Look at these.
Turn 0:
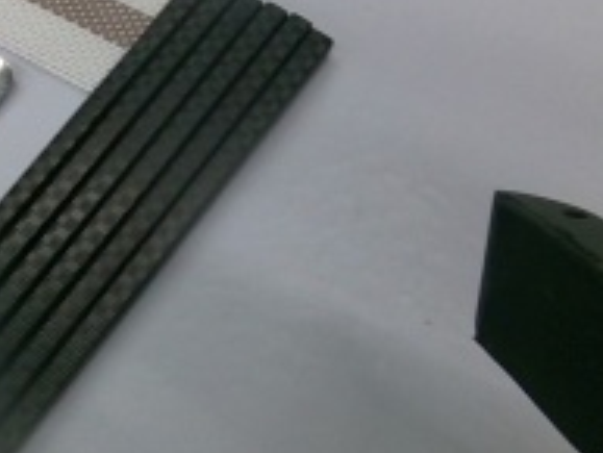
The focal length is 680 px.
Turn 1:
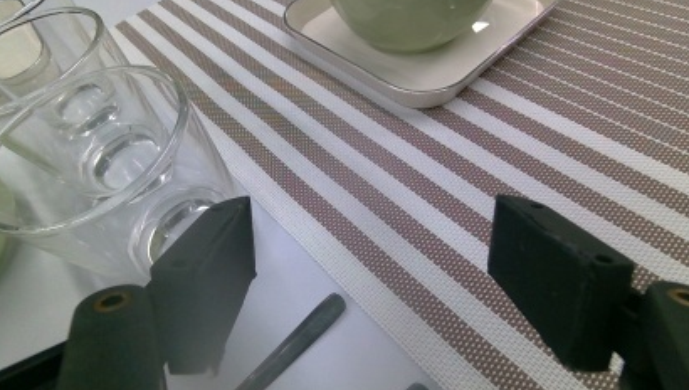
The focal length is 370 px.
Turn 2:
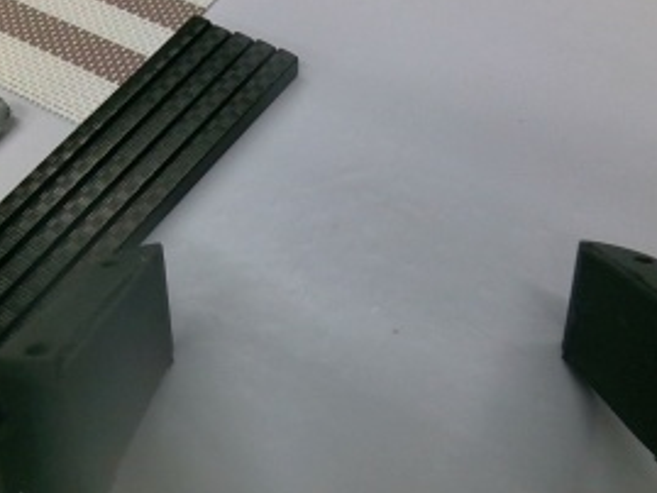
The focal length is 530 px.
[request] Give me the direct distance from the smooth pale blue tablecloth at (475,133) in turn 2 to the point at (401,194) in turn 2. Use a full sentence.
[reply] Measured in 3D, the distance from the smooth pale blue tablecloth at (475,133) in turn 2 to the point at (401,194) in turn 2 is 0.026 meters.
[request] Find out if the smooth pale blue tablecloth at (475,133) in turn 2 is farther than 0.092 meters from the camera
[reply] Yep
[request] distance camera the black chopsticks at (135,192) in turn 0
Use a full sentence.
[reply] Judging by eye, the black chopsticks at (135,192) in turn 0 is 0.139 meters from the camera.
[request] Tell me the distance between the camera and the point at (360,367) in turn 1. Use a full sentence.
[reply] The point at (360,367) in turn 1 is at a depth of 0.146 meters.
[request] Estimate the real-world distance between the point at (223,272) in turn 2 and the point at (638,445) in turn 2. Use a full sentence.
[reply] The point at (638,445) in turn 2 lies at a distance from the point at (223,272) in turn 2 of about 0.084 meters.
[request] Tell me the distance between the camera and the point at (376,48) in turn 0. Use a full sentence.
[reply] The point at (376,48) in turn 0 appears at a camera distance of 0.166 meters.
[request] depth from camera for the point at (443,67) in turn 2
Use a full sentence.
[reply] Relative to the camera, the point at (443,67) in turn 2 sits at a depth of 0.136 meters.
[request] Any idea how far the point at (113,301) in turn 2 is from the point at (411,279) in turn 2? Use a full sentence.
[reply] As the crow flies, the point at (113,301) in turn 2 to the point at (411,279) in turn 2 is 0.060 meters.
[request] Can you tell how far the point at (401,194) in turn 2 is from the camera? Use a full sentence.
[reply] From where the picture was taken, the point at (401,194) in turn 2 is about 0.119 meters away.
